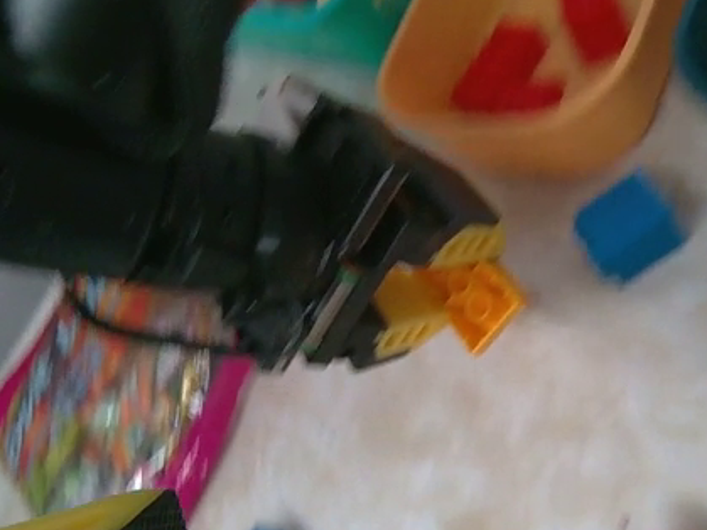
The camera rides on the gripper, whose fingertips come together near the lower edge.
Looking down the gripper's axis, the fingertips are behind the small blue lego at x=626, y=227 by 21.6 centimeters.
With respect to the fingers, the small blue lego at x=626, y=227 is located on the right.
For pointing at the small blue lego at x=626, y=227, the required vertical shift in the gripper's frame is down.
